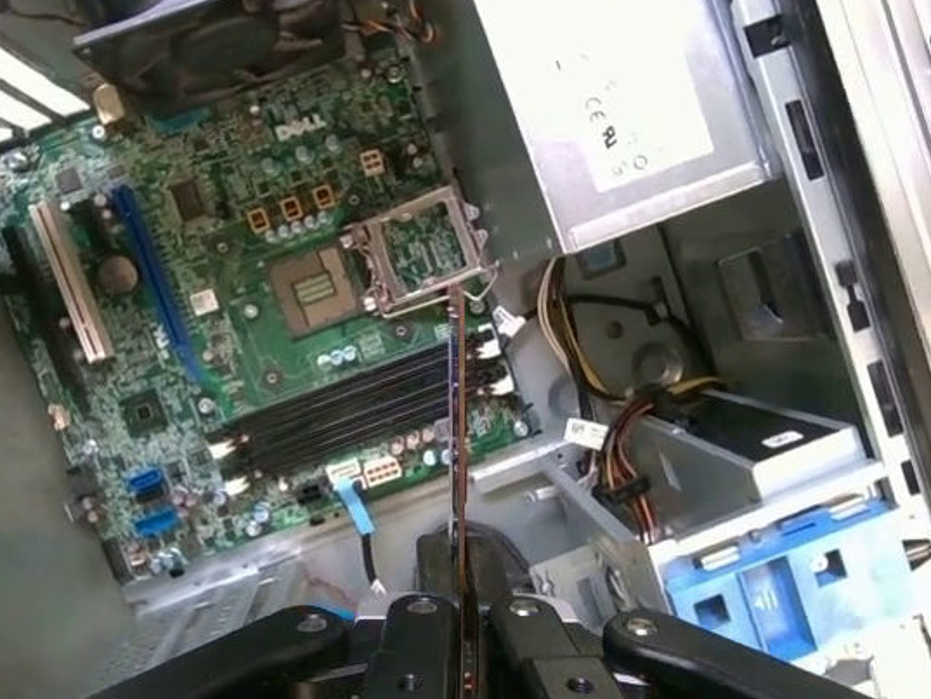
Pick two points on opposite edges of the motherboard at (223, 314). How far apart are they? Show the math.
Real size ≈ 24.9 cm
Edges: (37, 379), (475, 228)
Apparent size = √((475 - 37)² + (379 - 228)²) = 463 px
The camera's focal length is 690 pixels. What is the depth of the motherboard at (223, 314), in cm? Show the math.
Distance from the camera = focal length × real size / apparent size = 690 × 24.9 / 463 = 37.1 cm
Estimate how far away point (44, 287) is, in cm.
36.0
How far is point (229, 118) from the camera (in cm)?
36.6
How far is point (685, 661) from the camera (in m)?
0.096
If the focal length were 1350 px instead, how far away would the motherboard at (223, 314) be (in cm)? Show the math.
Distance from the camera = focal length × real size / apparent size = 1350 × 24.9 / 463 = 72.6 cm
